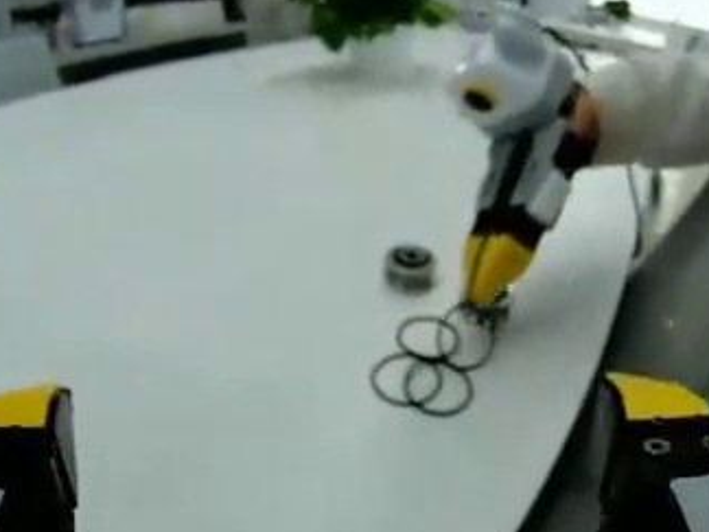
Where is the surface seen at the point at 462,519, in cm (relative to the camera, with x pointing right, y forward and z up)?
(5.5, 20.8, -13.2)

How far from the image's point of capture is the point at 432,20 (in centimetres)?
86.1

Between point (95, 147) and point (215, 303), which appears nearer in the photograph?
point (215, 303)

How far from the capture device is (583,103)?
11.37 inches

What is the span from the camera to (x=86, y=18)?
5.851 feet

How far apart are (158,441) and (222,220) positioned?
25.4 centimetres

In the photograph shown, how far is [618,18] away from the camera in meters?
3.262

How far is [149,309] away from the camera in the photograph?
0.327 m

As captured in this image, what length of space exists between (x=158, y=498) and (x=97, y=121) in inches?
27.95

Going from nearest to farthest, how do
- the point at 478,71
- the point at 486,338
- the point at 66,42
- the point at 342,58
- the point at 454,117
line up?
1. the point at 478,71
2. the point at 486,338
3. the point at 454,117
4. the point at 342,58
5. the point at 66,42

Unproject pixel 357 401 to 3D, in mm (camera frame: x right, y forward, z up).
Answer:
(3, 274, -82)

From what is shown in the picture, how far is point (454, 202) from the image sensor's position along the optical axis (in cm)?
48.8

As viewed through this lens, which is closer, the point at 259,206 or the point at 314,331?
the point at 314,331

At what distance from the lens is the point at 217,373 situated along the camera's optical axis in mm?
285

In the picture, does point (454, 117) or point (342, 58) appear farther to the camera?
point (342, 58)

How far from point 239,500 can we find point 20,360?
0.187m

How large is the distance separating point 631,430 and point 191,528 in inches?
7.86

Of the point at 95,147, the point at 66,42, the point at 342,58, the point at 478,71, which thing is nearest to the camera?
the point at 478,71

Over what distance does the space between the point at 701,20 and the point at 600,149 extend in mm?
5211

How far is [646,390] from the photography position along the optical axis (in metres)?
0.098

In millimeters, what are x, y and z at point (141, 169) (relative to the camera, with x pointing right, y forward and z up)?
(-269, 534, 114)

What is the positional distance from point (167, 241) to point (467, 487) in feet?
1.064

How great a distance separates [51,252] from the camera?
371 millimetres
